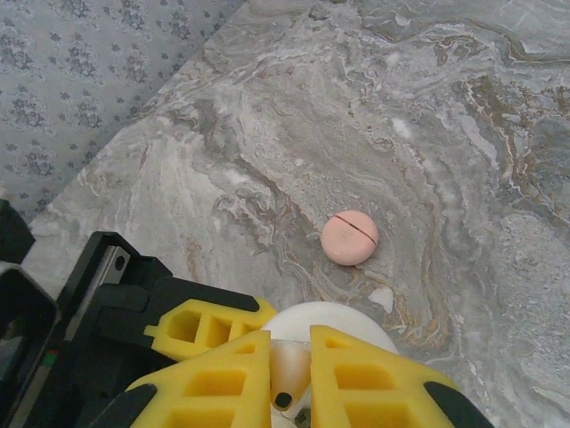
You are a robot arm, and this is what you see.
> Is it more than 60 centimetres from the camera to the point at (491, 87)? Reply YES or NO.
NO
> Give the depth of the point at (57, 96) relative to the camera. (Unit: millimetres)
557 millimetres
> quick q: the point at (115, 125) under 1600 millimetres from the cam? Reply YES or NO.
YES
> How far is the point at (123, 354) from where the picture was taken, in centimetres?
12.6 centimetres
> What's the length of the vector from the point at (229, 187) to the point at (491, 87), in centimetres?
29.6 centimetres
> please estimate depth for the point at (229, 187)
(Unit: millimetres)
417 millimetres
